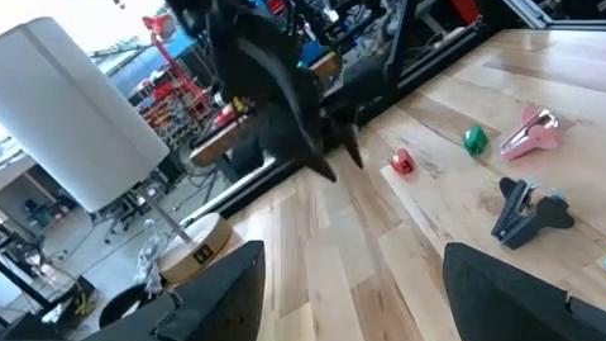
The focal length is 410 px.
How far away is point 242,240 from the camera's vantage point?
0.665 m

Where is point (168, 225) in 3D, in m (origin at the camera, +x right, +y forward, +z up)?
(-0.236, 0.728, -0.097)

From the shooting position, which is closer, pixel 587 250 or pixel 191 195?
pixel 587 250

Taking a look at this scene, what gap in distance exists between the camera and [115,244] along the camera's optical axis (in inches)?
178.24

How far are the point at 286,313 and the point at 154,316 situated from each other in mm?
377

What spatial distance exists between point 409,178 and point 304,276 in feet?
0.565

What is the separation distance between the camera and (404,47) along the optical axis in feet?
2.355

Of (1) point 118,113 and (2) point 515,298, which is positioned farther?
(1) point 118,113

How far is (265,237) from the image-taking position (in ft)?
2.021

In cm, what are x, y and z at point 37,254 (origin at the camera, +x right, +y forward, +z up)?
(-279.6, 436.1, -88.4)

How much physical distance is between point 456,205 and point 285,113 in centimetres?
18.6

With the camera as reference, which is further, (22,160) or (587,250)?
(22,160)

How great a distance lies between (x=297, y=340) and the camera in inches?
14.70

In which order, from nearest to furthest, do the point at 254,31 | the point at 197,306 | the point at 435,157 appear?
the point at 197,306 < the point at 254,31 < the point at 435,157

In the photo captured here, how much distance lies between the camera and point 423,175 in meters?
0.478

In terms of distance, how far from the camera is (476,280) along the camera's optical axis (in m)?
0.086

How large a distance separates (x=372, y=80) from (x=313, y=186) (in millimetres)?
293

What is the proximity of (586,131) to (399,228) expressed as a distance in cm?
19.5

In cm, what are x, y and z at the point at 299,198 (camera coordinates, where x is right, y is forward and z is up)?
(-0.6, 66.3, -4.6)

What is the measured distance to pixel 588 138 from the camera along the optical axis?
0.352 meters

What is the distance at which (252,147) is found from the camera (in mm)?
450

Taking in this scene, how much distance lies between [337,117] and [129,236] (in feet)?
14.936

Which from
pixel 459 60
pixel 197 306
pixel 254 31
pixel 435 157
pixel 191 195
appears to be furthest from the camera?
pixel 191 195
